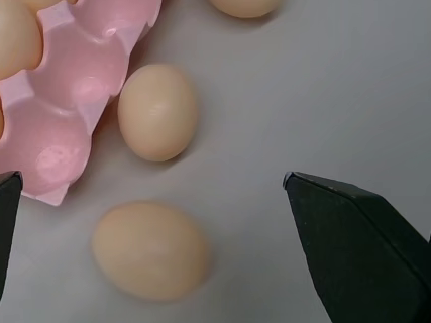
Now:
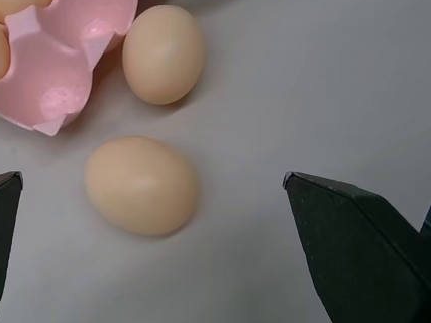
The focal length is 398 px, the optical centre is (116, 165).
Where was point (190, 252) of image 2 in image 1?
[204, 313]
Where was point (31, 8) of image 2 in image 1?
[22, 72]
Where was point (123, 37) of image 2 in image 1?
[117, 97]
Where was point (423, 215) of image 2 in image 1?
hidden
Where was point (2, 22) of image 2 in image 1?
out of view
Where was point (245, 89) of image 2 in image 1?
[240, 139]
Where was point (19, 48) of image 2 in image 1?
[13, 114]
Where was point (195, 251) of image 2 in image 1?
[209, 312]
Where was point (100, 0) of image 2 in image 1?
[89, 58]
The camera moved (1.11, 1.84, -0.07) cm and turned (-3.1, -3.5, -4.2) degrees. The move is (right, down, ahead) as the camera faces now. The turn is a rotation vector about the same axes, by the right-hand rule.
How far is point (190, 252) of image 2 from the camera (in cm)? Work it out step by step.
Match in image 1: (204, 313)
Lens distortion: small
Without the rotation = (204, 313) rotated by (3.1, 3.5, 4.2) degrees = (218, 298)
Shift in y = 298 − 252 = 46 px
Pixels from centre = 298 − 165 = 133 px
Depth = (focal length × move down − pixels from centre × move ahead) / shift = (398 × 1.84 − 133 × (-0.07)) / 46 = (732.32 − (-9.31)) / 46 = 741.63 / 46 = 16.1 cm
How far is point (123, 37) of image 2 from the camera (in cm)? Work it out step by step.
Match in image 1: (117, 97)
Lens distortion: small
Without the rotation = (117, 97) rotated by (3.1, 3.5, 4.2) degrees = (147, 76)
Shift in y = 76 − 37 = 39 px
Pixels from centre = 76 − 165 = -89 px
Depth = (focal length × move down − pixels from centre × move ahead) / shift = (398 × 1.84 − (-89) × (-0.07)) / 39 = (732.32 − 6.23) / 39 = 726.09 / 39 = 18.6 cm
